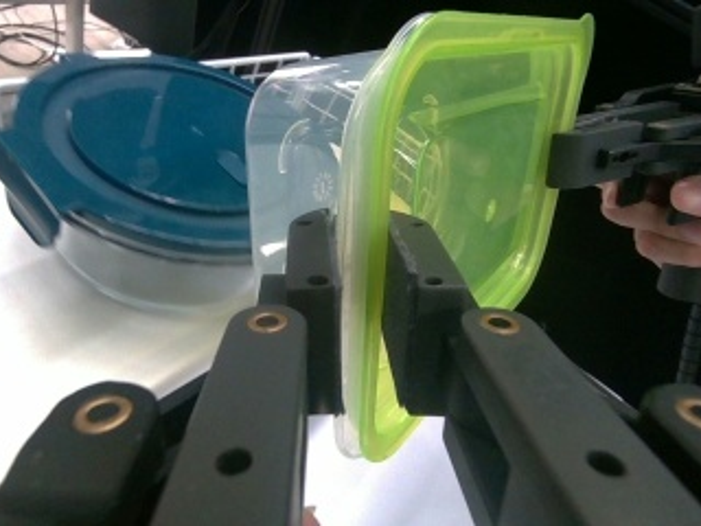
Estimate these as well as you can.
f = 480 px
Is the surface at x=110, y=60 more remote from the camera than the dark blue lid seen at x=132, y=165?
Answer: Yes.
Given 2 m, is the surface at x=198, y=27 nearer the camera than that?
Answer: Yes.
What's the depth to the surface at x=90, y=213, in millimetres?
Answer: Approximately 163 mm.
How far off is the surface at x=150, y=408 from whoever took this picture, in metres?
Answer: 0.06 m, roughly.
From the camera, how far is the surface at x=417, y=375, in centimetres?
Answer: Estimated at 9 cm.
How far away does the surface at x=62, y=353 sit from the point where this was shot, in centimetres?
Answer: It's about 19 cm away.
